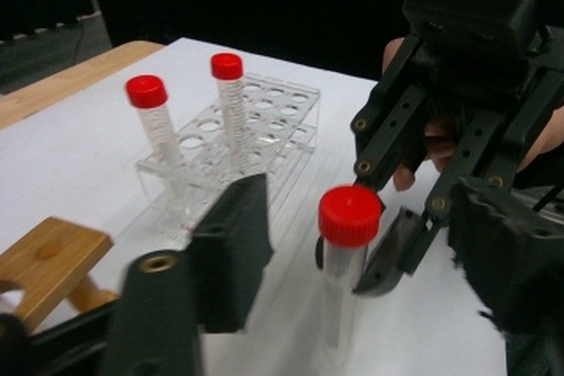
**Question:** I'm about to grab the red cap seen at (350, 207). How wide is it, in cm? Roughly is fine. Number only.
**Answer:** 2

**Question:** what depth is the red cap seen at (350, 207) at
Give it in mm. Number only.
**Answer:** 113

